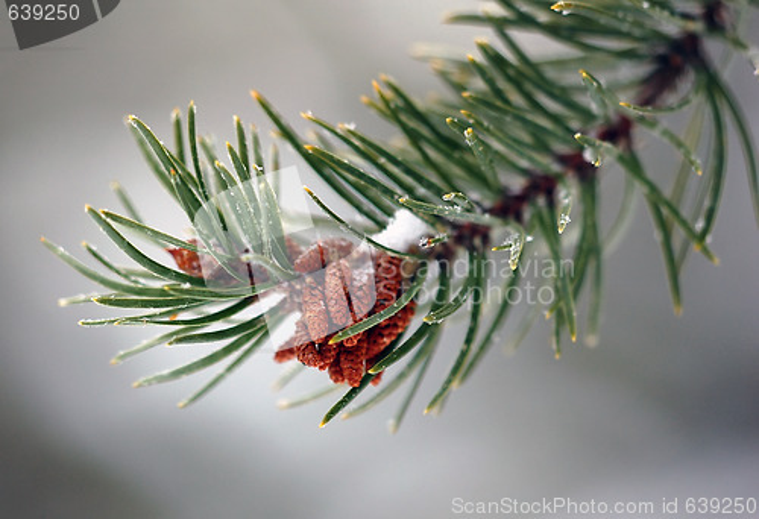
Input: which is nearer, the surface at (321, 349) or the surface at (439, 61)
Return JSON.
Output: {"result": "surface at (321, 349)"}
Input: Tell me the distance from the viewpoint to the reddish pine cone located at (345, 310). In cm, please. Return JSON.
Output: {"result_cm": 15.0}
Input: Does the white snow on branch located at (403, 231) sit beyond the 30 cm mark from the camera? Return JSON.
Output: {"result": false}
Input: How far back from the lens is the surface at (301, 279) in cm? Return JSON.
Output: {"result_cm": 15.4}
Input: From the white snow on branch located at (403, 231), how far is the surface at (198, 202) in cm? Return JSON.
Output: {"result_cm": 3.7}
